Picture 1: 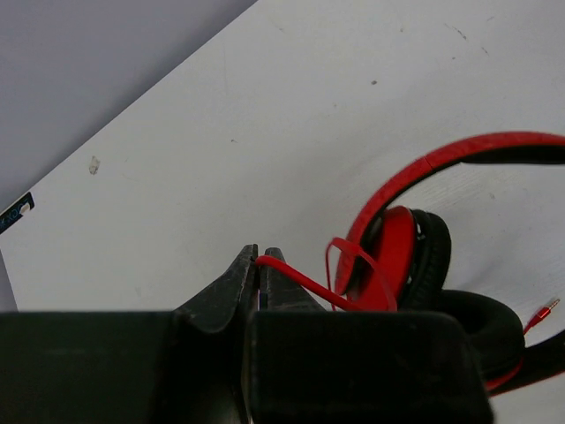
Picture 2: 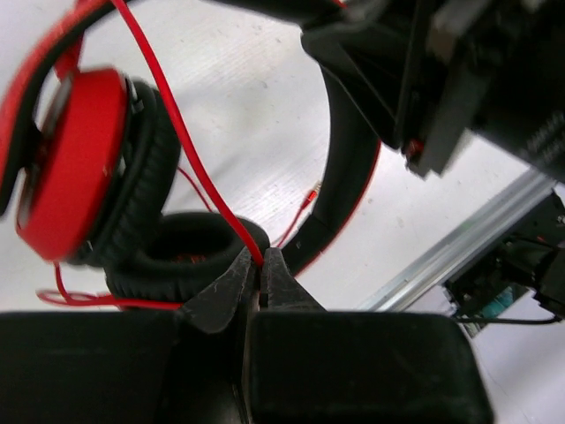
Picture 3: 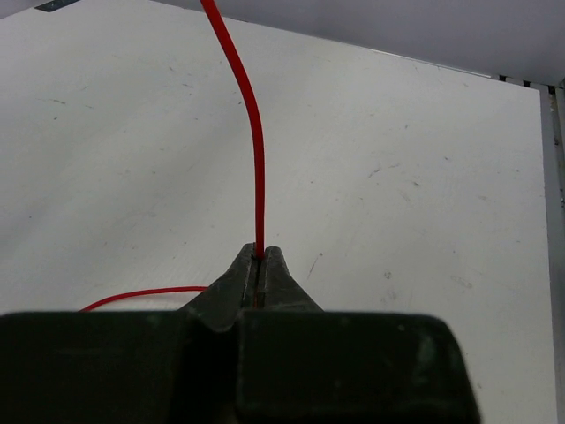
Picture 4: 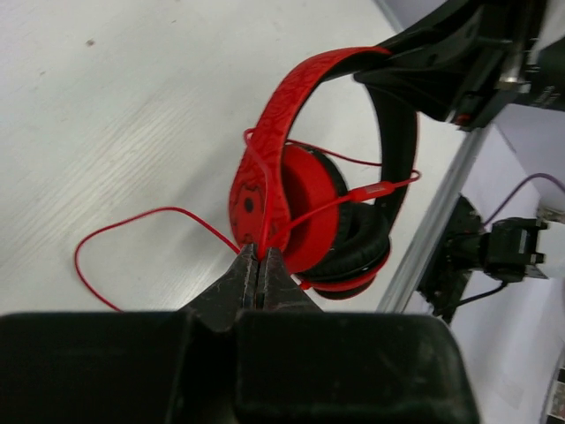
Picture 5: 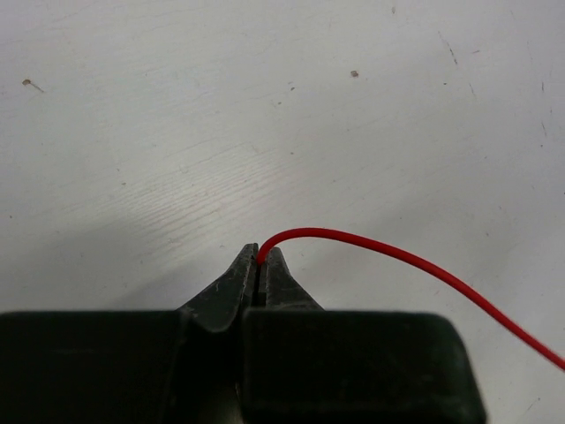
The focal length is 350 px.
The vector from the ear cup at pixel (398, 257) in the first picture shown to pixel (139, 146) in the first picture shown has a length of 479 mm.
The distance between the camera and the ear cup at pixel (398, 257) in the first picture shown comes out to 219 mm.
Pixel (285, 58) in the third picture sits 436 mm from the camera.
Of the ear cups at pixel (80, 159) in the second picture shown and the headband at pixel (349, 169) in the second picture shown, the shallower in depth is the ear cups.
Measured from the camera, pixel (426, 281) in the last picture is 272 mm away.
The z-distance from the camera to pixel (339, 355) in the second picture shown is 32 mm.
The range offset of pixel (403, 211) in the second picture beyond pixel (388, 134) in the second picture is 271 mm.
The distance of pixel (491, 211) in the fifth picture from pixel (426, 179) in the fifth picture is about 81 mm.
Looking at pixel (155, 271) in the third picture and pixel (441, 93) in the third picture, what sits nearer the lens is pixel (155, 271) in the third picture.
